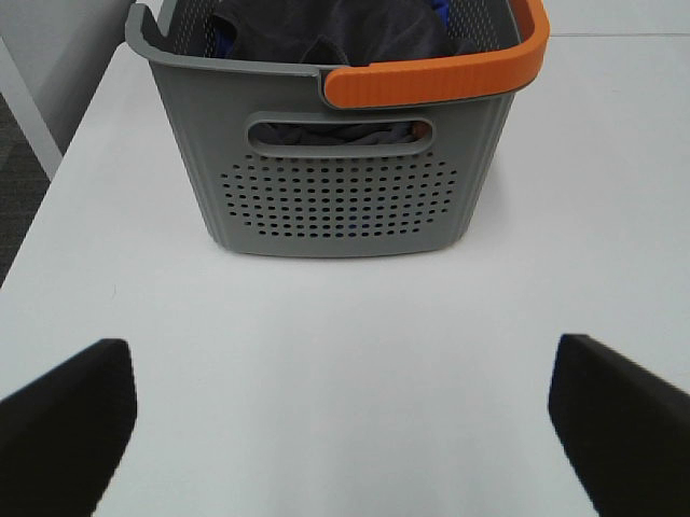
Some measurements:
I'd like the distance from the camera to the bright blue cloth near column 221, row 41.
0.524 m.

I'd like the distance from the camera to the spot at column 18, row 189.
1.444 m.

I'd like the distance from the camera to the spot at column 43, row 281.
0.431 m.

I'd like the distance from the camera to the spot at column 344, row 323.
0.407 m.

I'd like the distance from the camera to the spot at column 225, row 428.
0.354 m.

I'd like the distance from the camera to the spot at column 47, row 366.
0.382 m.

Depth reading at the spot at column 22, row 360?
0.385 m.

what is distance of the spot at column 232, row 415 to the camera
0.360 m.

